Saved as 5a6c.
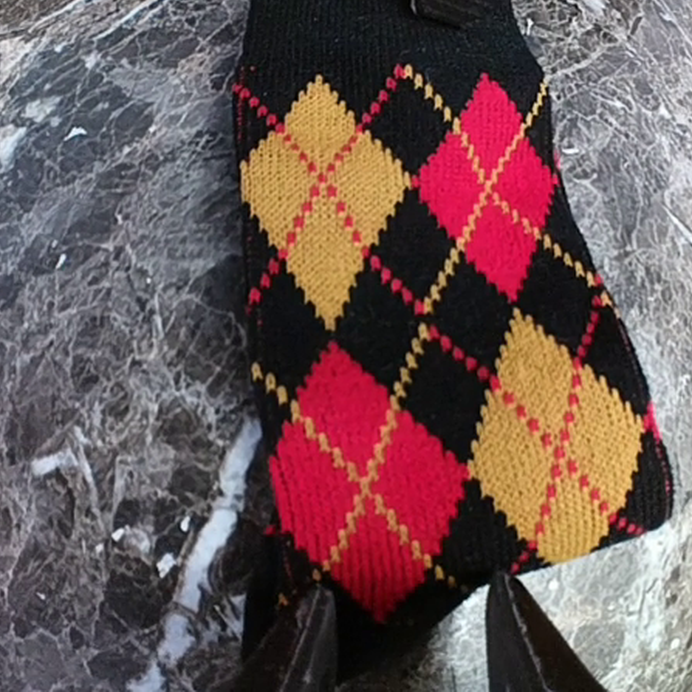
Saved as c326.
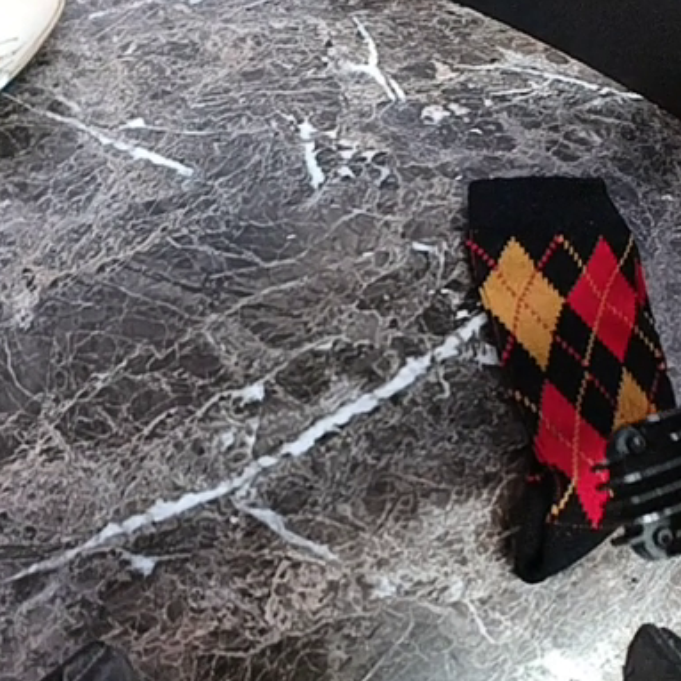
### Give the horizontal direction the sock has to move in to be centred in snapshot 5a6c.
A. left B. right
A

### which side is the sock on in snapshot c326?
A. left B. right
B

